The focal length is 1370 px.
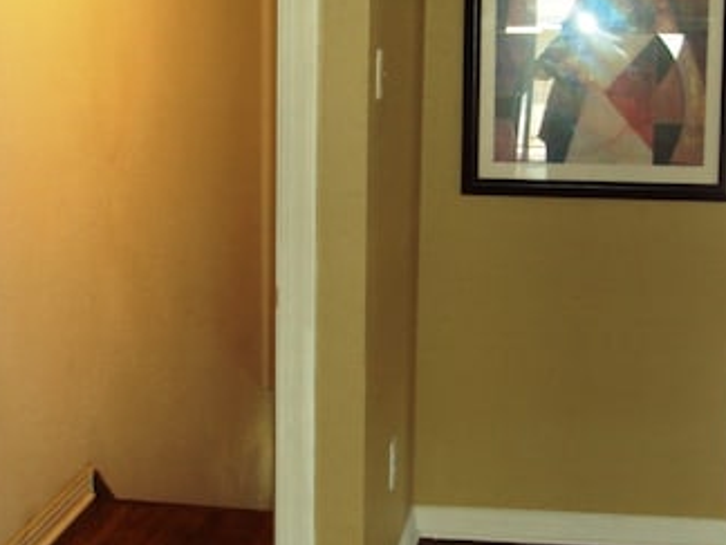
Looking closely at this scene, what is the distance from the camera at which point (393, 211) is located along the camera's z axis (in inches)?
137

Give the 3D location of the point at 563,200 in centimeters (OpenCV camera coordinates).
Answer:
(59, -21, 404)

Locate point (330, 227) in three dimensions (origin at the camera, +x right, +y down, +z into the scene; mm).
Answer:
(-71, -98, 2998)

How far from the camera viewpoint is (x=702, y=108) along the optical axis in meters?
3.95

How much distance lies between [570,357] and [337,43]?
1.55 m

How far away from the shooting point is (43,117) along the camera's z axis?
12.8 ft

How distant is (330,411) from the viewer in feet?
10.1

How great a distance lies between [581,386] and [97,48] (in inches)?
71.6

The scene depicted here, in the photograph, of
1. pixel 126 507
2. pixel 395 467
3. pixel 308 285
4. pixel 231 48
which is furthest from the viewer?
pixel 231 48

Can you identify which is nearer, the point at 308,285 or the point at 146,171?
the point at 308,285

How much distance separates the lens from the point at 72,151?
4.11 m

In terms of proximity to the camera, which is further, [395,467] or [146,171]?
[146,171]

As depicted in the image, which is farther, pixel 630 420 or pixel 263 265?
pixel 263 265

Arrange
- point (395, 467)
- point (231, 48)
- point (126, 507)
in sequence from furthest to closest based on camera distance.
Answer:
point (231, 48), point (126, 507), point (395, 467)

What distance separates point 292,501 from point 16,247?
121 cm

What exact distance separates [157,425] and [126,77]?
1.27 m

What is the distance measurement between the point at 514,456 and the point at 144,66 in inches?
70.9

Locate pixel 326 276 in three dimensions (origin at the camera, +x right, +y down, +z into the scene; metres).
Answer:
(-0.08, 0.01, 3.02)

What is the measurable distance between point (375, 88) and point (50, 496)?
1.80 m

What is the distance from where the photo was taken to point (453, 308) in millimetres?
4128

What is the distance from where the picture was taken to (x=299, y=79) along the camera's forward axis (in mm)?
2933

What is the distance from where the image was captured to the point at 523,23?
13.1 feet

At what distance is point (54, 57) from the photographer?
3.97 meters
